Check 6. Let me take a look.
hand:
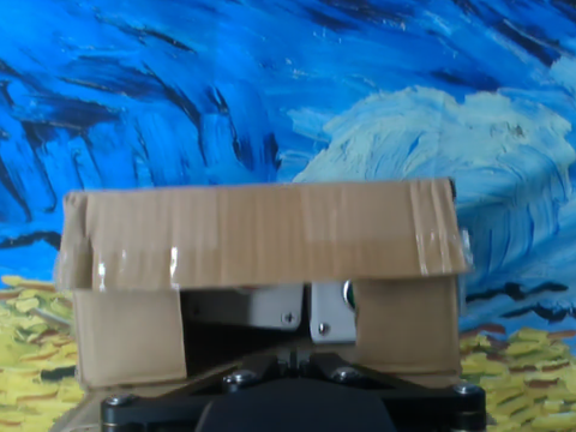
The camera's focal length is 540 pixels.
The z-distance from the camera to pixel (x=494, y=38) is 43 cm.
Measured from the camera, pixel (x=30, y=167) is 44 cm away.
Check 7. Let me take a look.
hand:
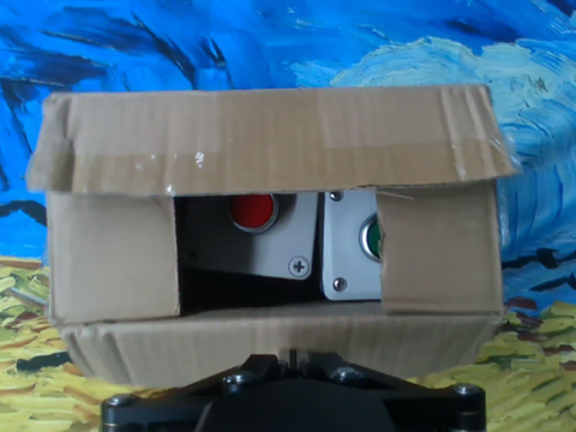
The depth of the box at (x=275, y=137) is 24 cm.
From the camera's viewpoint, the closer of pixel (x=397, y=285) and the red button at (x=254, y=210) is pixel (x=397, y=285).
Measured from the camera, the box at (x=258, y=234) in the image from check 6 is 29 cm away.
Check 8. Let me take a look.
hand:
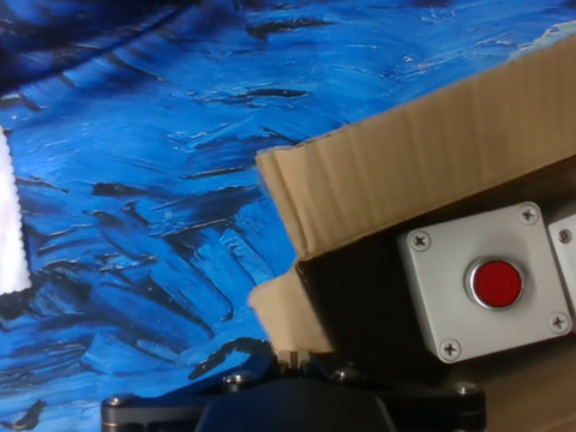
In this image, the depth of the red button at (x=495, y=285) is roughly 28 cm.
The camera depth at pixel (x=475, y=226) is 29 cm.
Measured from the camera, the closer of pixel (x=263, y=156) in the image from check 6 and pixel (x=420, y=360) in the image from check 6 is pixel (x=420, y=360) in the image from check 6.
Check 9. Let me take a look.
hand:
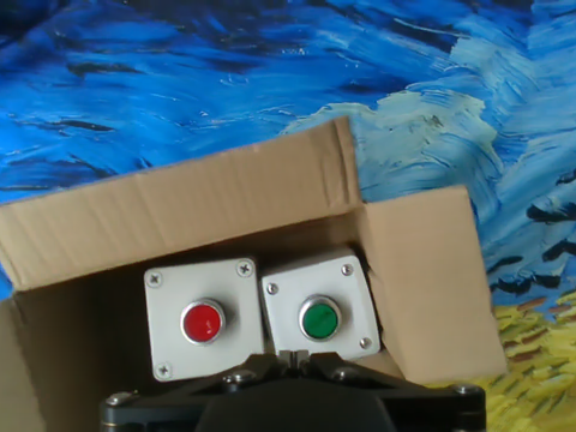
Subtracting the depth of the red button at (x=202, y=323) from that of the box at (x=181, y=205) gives -6 cm.
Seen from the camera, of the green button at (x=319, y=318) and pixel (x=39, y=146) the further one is pixel (x=39, y=146).
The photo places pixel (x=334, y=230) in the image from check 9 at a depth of 44 cm.
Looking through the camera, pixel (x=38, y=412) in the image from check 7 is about 38 cm away.
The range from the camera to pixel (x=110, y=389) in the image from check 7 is 38 cm.
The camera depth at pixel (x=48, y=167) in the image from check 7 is 23 cm.
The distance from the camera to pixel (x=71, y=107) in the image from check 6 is 44 cm.
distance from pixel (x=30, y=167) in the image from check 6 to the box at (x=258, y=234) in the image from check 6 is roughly 25 cm
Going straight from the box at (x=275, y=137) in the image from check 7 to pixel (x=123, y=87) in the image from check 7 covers 20 cm.
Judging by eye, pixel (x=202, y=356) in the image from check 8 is 39 cm from the camera.
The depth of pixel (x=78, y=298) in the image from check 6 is 29 cm.
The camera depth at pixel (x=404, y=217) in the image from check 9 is 30 cm.
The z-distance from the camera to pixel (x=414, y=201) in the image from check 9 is 30 cm.
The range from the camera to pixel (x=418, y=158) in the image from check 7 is 24 cm.
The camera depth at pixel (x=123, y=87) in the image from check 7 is 40 cm.
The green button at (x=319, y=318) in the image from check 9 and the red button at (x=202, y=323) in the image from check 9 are 8 cm apart.
